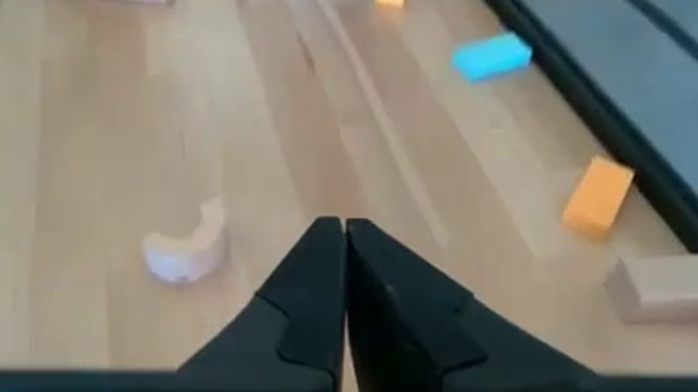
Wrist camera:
**Question:** Distance of the spot at (236,58) from the lens, in inches? Reply in plain English.
**Answer:** From the lens, the spot at (236,58) is about 21.3 in away.

**Question:** Distance of the spot at (103,249) from the lens, in inches? Reply in plain English.
**Answer:** From the lens, the spot at (103,249) is about 16.1 in away.

**Question:** Distance of the spot at (264,245) from the lens, in inches? Reply in plain English.
**Answer:** From the lens, the spot at (264,245) is about 16.6 in away.

**Question:** Distance of the spot at (180,327) from the lens, in inches? Reply in plain English.
**Answer:** From the lens, the spot at (180,327) is about 14.9 in away.

**Question:** Distance of the spot at (497,94) from the lens, in inches? Reply in plain English.
**Answer:** From the lens, the spot at (497,94) is about 21.0 in away.

**Question:** Distance of the spot at (368,107) from the lens, in inches? Reply in plain English.
**Answer:** From the lens, the spot at (368,107) is about 20.2 in away.

